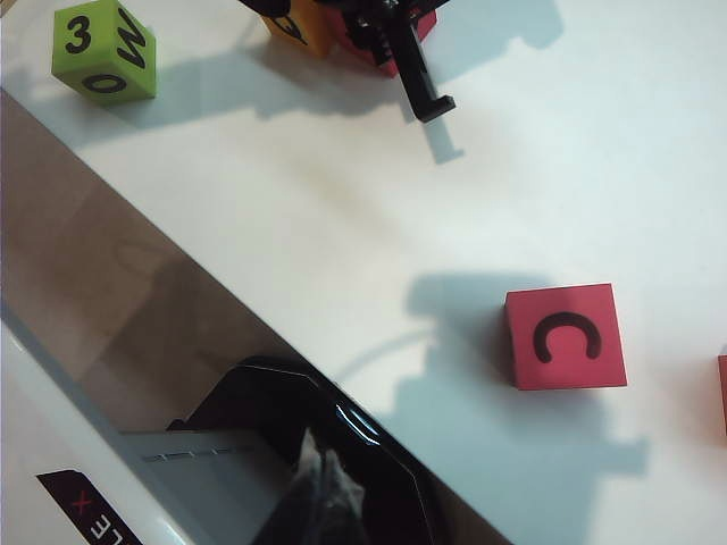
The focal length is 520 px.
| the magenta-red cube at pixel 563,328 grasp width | 5.1 centimetres |
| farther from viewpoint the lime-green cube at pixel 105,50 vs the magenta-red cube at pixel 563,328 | The lime-green cube |
